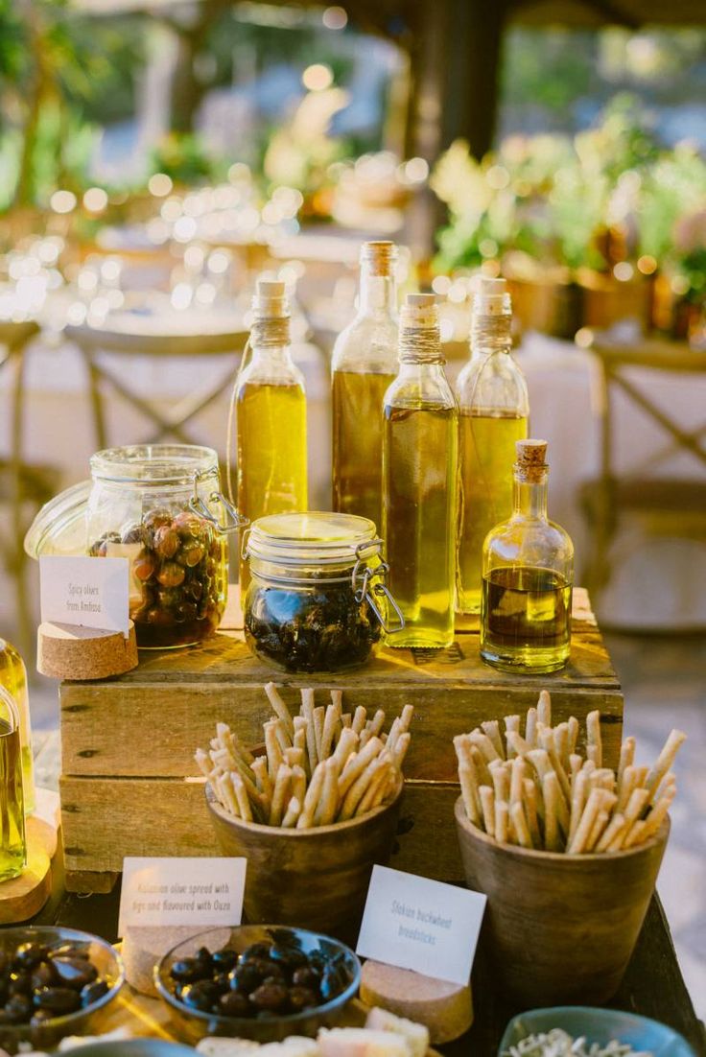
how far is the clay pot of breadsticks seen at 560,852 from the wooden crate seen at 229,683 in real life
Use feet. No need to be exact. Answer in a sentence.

The distance is about 1 ft.

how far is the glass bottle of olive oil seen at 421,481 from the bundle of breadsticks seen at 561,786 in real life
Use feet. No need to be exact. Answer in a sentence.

The distance is about 1 ft.

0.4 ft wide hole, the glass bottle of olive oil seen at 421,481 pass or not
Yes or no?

Yes

